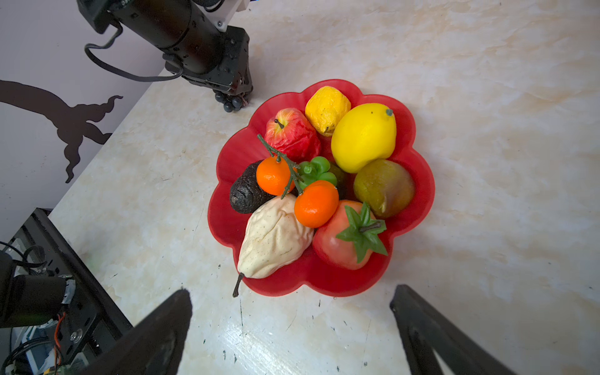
Which of the fig seen at <383, 187> and the red fruit bowl seen at <227, 223> sits nearer to my fingertips?
Answer: fig
Which of the red apple seen at <292, 136> and the dark avocado seen at <244, 194> sits nearer to my fingertips?
Answer: dark avocado
Which of the small lemon seen at <326, 108> and the big lemon seen at <362, 136> sits nearer to my fingertips?
Answer: big lemon
Which of the cream bumpy pear seen at <272, 240> and the green twig seen at <276, 152> sits nearer to my fingertips?
Answer: cream bumpy pear
